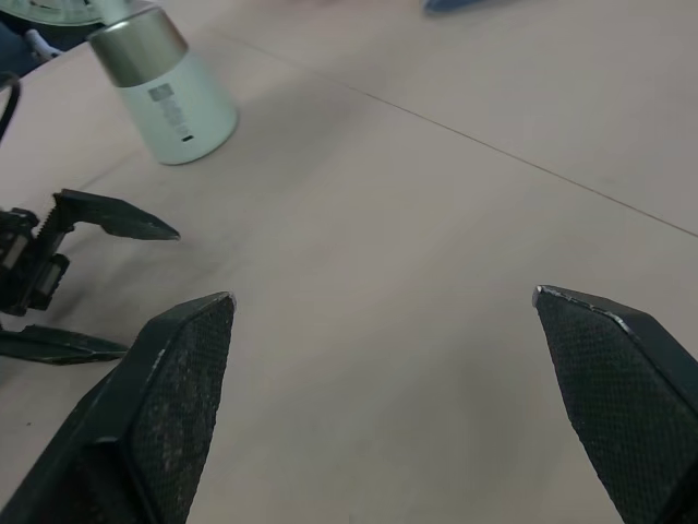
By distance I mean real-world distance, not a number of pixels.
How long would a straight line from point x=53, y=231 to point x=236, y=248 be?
It comes to 4.1 inches.
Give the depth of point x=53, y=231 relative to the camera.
That's 9.9 inches.
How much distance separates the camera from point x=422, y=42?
14.5 inches, roughly.
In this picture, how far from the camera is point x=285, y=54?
Maybe 16.3 inches.
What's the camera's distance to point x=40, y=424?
The depth is 9.1 inches.
